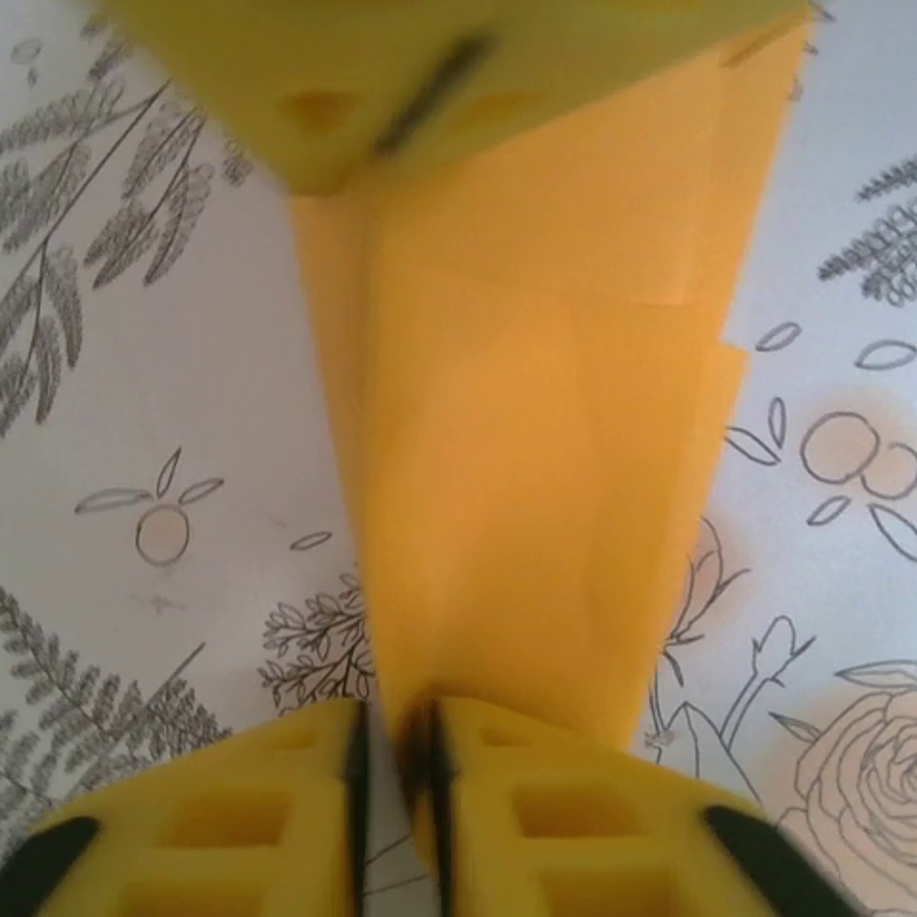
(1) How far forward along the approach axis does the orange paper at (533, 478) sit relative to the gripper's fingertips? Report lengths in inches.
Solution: The forward offset of the orange paper at (533, 478) from the gripper's fingertips along the gripper's axis is 0.4 inches.
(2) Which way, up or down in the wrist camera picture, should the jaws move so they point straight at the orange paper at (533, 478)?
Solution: To line up on the orange paper at (533, 478), the camera view shows the gripper should go up.
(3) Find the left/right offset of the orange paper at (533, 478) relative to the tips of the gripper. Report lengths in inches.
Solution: Measured left/right from the fingertips, the orange paper at (533, 478) sits 0.6 inches to the right.
